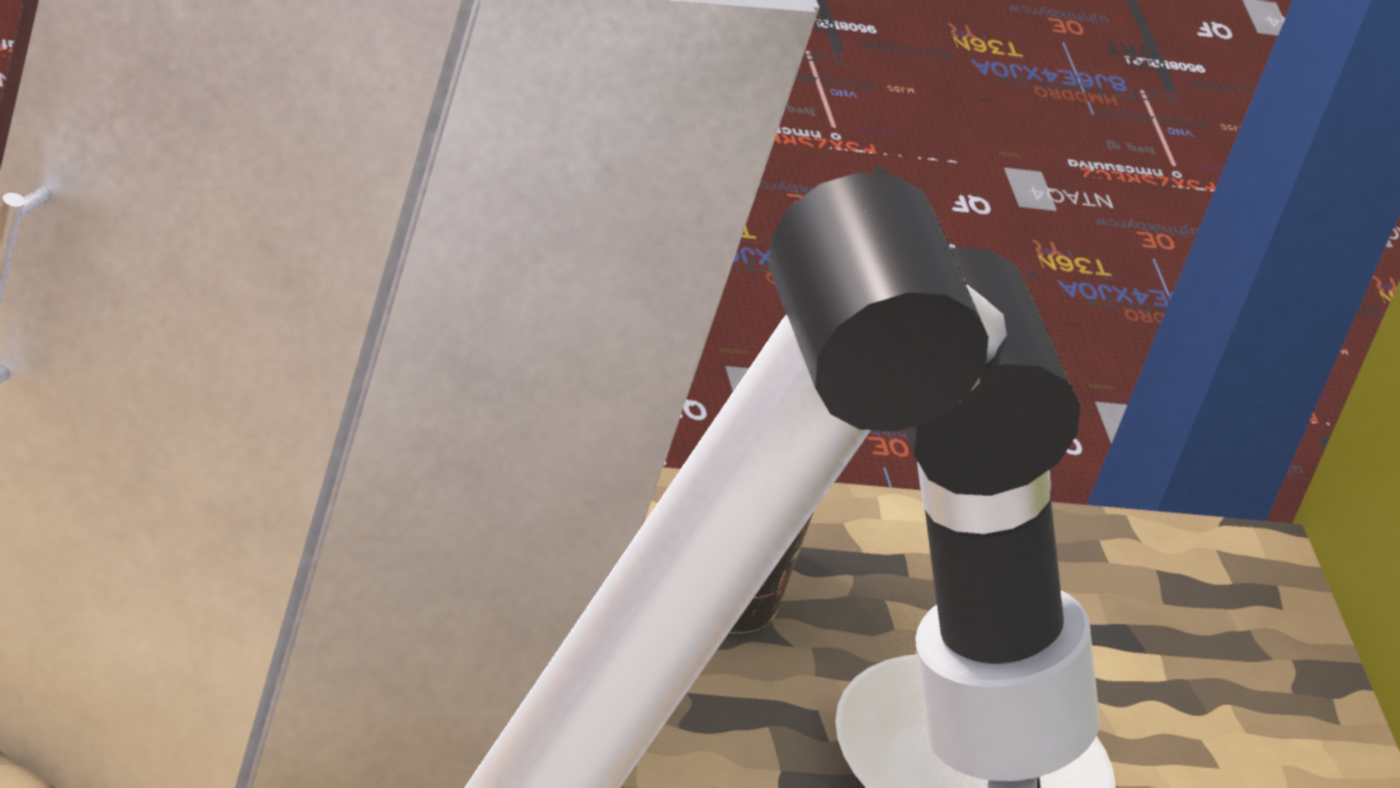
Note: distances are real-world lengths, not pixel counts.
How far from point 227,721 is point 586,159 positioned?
1.294 feet

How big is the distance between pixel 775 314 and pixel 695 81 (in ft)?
7.418

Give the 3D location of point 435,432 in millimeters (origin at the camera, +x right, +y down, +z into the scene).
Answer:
(-133, 19, 2491)

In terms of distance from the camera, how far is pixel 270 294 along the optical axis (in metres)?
2.453

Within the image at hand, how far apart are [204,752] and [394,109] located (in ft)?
1.397

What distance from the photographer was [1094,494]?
13.882 feet

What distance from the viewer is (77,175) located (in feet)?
8.161

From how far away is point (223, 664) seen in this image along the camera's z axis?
2.578 meters

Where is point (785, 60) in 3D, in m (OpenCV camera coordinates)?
(0.041, -0.161, 2.393)

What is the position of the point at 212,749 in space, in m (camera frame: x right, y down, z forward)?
(-0.257, 0.187, 2.608)

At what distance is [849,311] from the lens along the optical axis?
212.1cm

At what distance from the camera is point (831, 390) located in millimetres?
2143

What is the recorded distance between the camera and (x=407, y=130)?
236.4cm

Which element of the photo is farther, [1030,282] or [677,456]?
[1030,282]

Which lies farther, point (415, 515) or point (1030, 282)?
point (1030, 282)

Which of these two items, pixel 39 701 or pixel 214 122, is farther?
pixel 39 701

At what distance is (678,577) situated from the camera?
222.2 cm

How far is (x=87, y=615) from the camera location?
261.5 centimetres

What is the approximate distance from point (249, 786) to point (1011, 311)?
59.3 centimetres

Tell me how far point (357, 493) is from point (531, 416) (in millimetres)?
97

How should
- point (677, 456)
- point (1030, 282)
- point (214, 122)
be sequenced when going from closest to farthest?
point (214, 122) → point (677, 456) → point (1030, 282)

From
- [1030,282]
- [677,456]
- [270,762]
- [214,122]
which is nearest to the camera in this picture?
[214,122]

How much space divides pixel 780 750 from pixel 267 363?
0.529 meters
